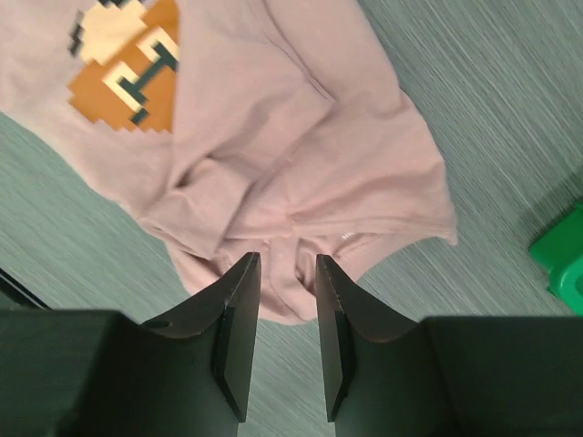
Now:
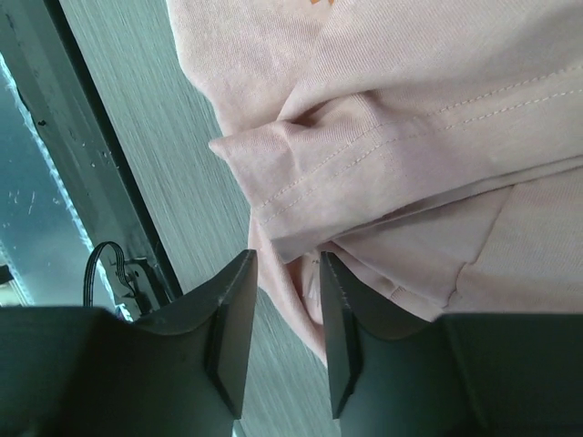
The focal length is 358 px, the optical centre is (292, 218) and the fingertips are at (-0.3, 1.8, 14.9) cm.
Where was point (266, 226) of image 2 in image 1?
[191, 243]
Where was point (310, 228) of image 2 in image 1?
[213, 228]
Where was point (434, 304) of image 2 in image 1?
[288, 236]
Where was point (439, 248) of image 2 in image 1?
[273, 206]
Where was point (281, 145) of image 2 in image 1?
[179, 198]
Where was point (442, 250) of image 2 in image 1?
[274, 207]
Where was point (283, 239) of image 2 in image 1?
[203, 245]
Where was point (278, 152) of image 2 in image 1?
[179, 202]
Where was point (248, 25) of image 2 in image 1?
[128, 155]
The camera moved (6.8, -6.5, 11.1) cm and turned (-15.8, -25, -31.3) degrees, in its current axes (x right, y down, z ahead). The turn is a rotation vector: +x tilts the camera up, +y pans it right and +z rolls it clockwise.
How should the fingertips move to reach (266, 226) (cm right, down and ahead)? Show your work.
In image 1: (191, 243)
Lens distortion: small
Corrected for the turn = (191, 243) rotated by (15.8, 25, 31.3) degrees = (372, 133)
Disparity in x = 372 − 266 = 106 px
Pixels from centre = 372 − 292 = 80 px
Depth = (focal length × move right − pixels from centre × move ahead) / disparity = (358 × 6.8 − 80 × 11.1) / 106 = (2434.4 − 888) / 106 = 1546.4 / 106 = 14.6 cm
Right of the camera = (x − centre x) × depth / focal length = (266 − 292) × 14.6 / 358 = -1.1 cm
Down from the camera = (y − centre y) × depth / focal length = (226 − 218) × 14.6 / 358 = 0.3 cm
Offset = (right, down, depth) − fingertips = (-1.1, 0.3, 14.6) − (-0.3, 1.8, 14.9) = (-0.8, -1.5, -0.3) cm
Between the fingers? maybe
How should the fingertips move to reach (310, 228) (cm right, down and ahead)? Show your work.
In image 1: (213, 228)
Lens distortion: small
Corrected for the turn = (213, 228) rotated by (15.8, 25, 31.3) degrees = (400, 129)
Disparity in y = 129 − 228 = -99 px
Pixels from centre = 129 − 218 = -89 px
Depth = (focal length × move down − pixels from centre × move ahead) / disparity = (358 × (-6.5) − (-89) × 11.1) / (-99) = (-2327 − (-987.9)) / (-99) = -1339.1 / (-99) = 13.5 cm
Right of the camera = (x − centre x) × depth / focal length = (310 − 292) × 13.5 / 358 = 0.7 cm
Down from the camera = (y − centre y) × depth / focal length = (228 − 218) × 13.5 / 358 = 0.4 cm
Offset = (right, down, depth) − fingertips = (0.7, 0.4, 13.5) − (-0.3, 1.8, 14.9) = (1.0, -1.4, -1.4) cm
Between the fingers? no
